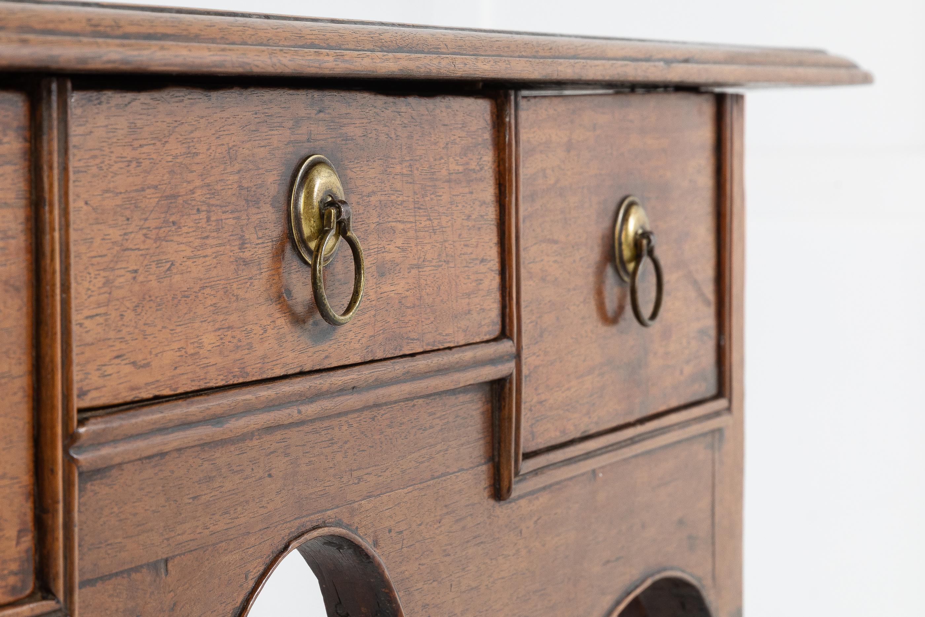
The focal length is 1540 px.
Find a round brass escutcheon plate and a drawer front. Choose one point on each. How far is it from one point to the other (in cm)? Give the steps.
Round brass escutcheon plate: at (312, 205), depth ~ 54.4 cm
Drawer front: at (233, 242), depth ~ 52.6 cm
Difference across the image ~ 2.9 cm
Depth difference = 54.4 - 52.6 = 1.8 cm
Straight-line distance = sqrt(difference across the image**2 + depth difference**2) = sqrt(2.9**2 + 1.8**2) = 3.4 cm
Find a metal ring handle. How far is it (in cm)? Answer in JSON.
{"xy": [318, 266], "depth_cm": 53.4}
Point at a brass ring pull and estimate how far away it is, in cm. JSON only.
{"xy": [323, 230], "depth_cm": 54.0}
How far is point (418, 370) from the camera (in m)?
0.58
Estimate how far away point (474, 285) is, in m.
0.61
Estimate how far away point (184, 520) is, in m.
0.52
